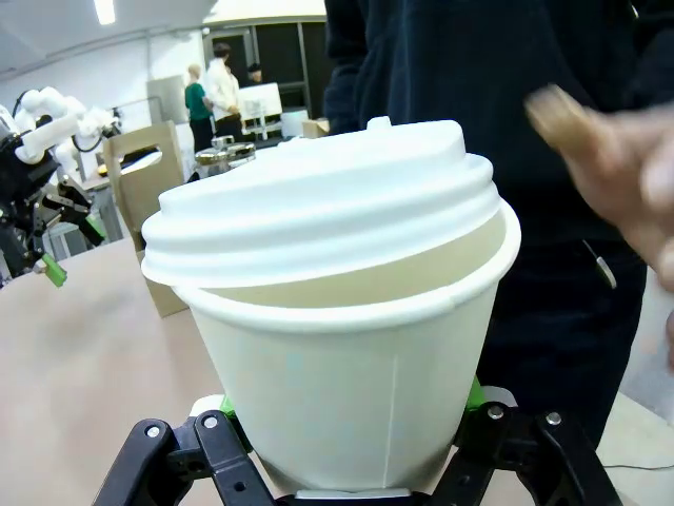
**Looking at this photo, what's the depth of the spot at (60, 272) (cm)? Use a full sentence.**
From the lens, the spot at (60, 272) is about 34.9 centimetres away.

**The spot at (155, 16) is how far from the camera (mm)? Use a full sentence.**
The range from the camera to the spot at (155, 16) is 4058 millimetres.

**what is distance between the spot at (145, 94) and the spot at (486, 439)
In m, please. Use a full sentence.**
Going straight from the spot at (145, 94) to the spot at (486, 439) covers 6.276 metres.

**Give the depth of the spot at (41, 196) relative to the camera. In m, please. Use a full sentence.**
Measured from the camera, the spot at (41, 196) is 0.349 metres away.

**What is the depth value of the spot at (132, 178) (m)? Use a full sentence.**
Relative to the camera, the spot at (132, 178) sits at a depth of 0.439 metres.

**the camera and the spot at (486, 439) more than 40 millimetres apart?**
yep

